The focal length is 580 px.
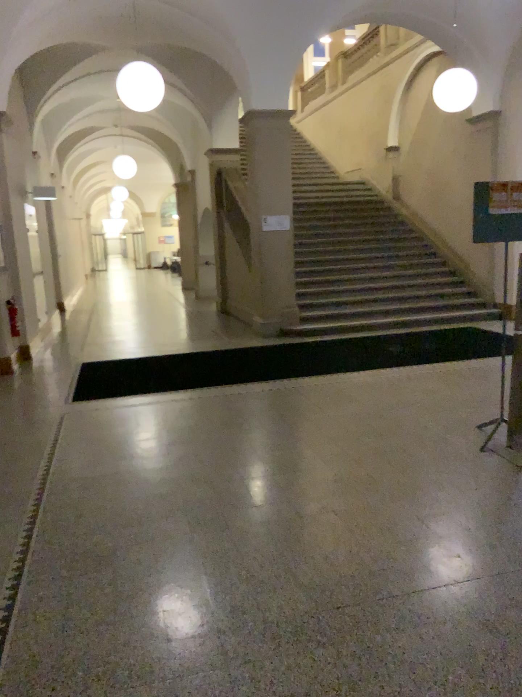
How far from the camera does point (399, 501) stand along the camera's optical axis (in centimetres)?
329

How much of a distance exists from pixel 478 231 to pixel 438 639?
8.63 feet

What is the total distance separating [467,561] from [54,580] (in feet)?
6.26

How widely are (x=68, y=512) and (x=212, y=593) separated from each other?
1.23 m

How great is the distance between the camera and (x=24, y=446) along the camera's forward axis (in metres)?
4.43

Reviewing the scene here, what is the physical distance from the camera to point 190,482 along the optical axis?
145 inches

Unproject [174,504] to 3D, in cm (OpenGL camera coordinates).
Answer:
(-50, -95, -339)

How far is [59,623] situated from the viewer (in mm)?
2363

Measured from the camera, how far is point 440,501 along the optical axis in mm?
3260

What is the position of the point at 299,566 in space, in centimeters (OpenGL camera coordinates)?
(18, -105, -269)

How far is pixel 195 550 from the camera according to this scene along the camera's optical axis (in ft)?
9.43

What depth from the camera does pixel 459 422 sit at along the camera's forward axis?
14.8ft

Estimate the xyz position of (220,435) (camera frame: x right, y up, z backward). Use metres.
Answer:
(-0.31, -0.73, -4.50)

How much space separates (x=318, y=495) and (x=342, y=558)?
26.8 inches

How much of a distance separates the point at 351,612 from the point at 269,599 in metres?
0.35

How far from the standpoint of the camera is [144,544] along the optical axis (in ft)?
9.68

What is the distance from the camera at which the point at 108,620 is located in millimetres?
2367
